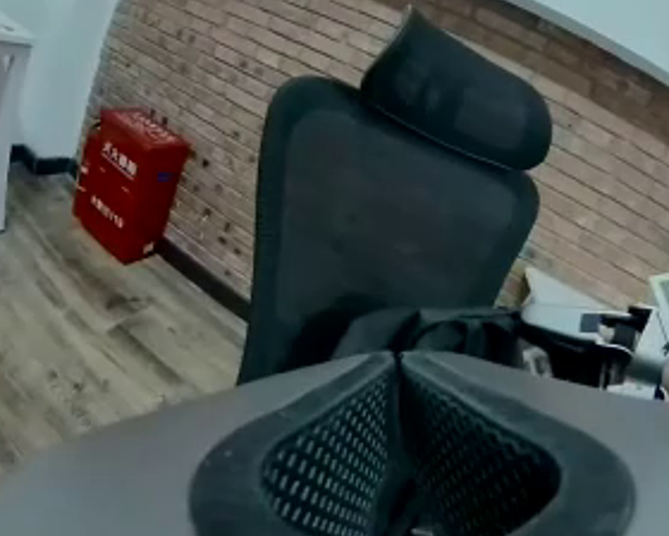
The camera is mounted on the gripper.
The surface at column 534, row 470 to the chair near column 388, row 204, how far? Round it. Tell me briefly. That's roughly 45cm.
